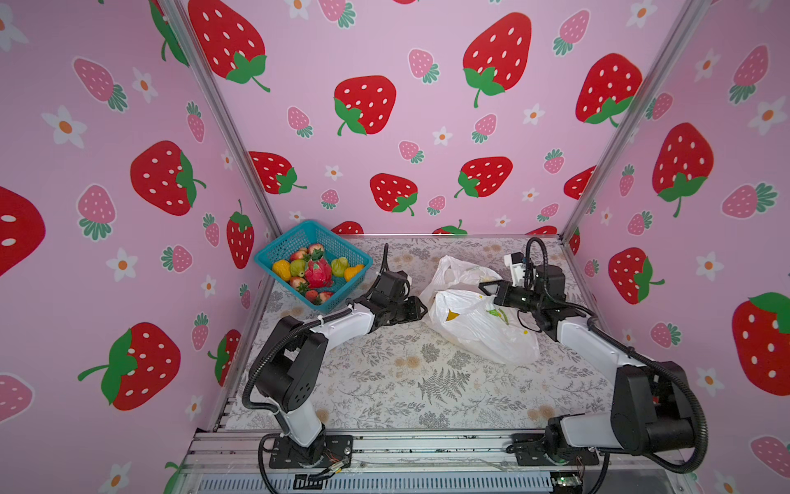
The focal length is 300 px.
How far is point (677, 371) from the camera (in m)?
0.45
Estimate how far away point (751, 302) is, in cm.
58.9
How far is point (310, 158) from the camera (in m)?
1.00
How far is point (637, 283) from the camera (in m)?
0.89
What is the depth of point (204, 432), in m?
0.82
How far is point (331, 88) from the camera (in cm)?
84.4
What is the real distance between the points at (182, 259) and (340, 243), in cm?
47.4
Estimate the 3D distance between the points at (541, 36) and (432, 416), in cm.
102.5
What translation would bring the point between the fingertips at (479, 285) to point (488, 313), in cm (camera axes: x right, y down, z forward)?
0.8, 6.9, -6.3
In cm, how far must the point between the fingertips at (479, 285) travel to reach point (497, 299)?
9.7
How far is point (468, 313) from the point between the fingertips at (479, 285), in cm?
12.4
